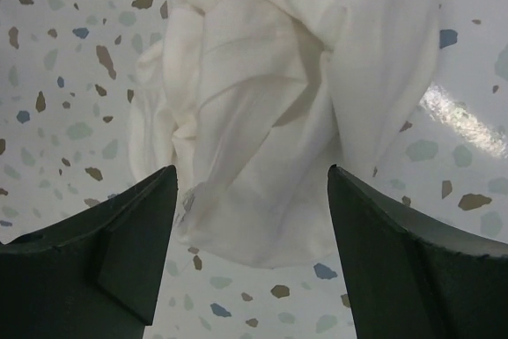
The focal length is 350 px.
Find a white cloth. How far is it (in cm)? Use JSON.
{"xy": [293, 65], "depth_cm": 19.9}
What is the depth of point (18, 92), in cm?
32.0
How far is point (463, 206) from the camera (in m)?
0.241
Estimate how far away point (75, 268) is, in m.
0.065
